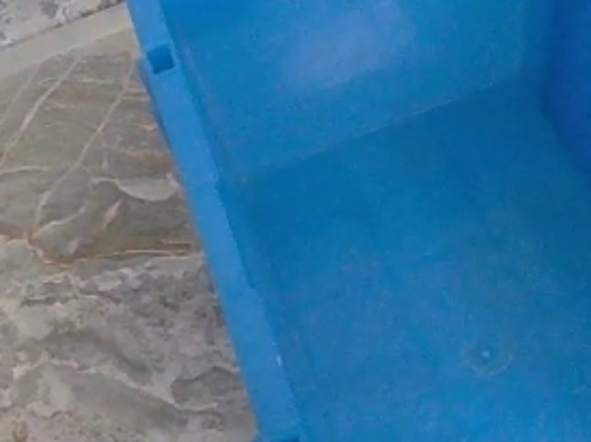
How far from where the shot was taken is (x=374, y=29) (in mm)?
325

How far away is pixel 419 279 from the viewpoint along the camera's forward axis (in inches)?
13.11

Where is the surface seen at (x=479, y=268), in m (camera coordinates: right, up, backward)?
(0.069, -0.019, -0.331)

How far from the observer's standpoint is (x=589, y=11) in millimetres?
292

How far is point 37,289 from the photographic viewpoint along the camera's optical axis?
0.364 metres

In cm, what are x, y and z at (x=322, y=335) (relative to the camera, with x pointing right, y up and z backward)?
(1.0, -4.4, -32.8)

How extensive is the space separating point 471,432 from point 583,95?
0.127 m

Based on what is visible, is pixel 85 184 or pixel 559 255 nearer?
pixel 559 255

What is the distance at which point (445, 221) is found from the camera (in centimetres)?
34.4

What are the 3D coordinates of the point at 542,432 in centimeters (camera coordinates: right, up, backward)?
(8.4, -7.3, -29.7)

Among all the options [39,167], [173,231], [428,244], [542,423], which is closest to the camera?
[542,423]

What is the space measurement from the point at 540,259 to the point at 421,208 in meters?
0.050

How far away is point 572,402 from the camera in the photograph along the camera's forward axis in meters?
0.300

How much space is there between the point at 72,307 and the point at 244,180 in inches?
3.65

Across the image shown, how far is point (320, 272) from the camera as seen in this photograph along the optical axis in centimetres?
34.1

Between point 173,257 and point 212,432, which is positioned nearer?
point 212,432

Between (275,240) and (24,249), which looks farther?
(24,249)

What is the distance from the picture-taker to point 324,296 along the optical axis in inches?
13.23

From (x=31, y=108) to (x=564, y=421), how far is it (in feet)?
0.936

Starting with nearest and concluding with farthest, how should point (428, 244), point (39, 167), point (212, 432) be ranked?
point (212, 432) → point (428, 244) → point (39, 167)

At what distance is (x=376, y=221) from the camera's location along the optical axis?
34.9 cm

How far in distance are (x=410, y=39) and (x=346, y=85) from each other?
0.098 ft
